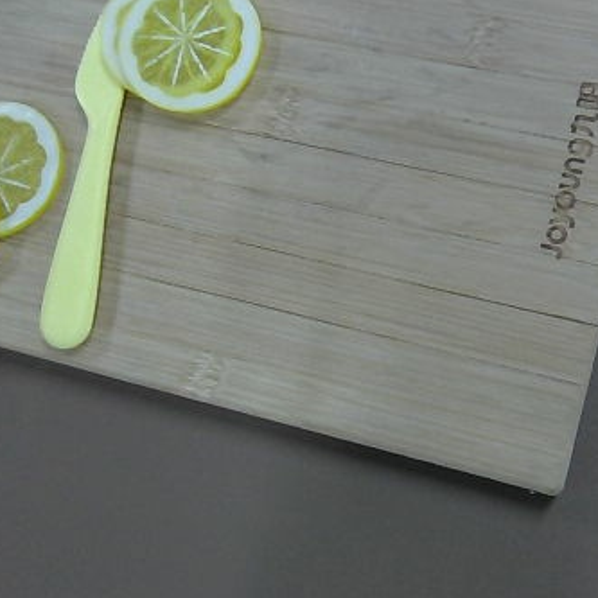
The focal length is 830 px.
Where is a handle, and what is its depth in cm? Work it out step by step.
Pixel: (72, 279)
Edge pixels: (62, 346), (100, 119)
Size in pixels = √((100 - 62)² + (346 - 119)²) = 230 px
Real size ≈ 9.5 cm
Distance = focal length · real size / size in pixels = 830 · 9.5 / 230 = 34.3 cm
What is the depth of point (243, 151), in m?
0.337
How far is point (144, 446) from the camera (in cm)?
34.0
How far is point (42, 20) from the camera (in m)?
0.361
